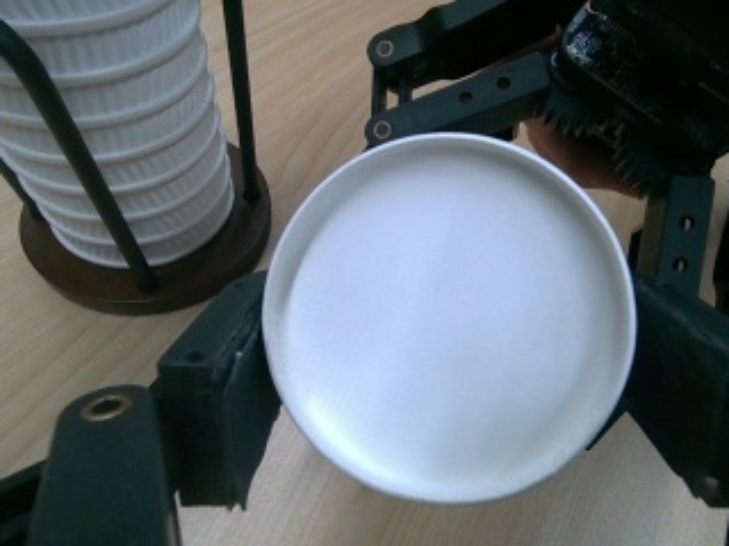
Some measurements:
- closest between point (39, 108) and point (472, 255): point (472, 255)
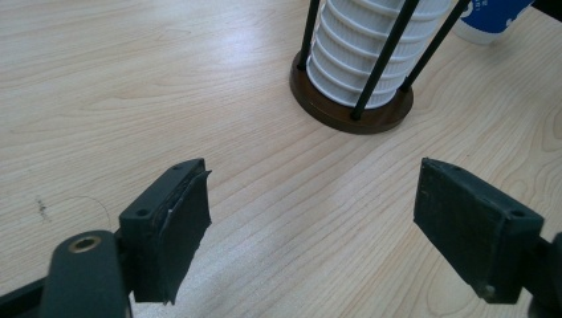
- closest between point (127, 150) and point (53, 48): point (127, 150)
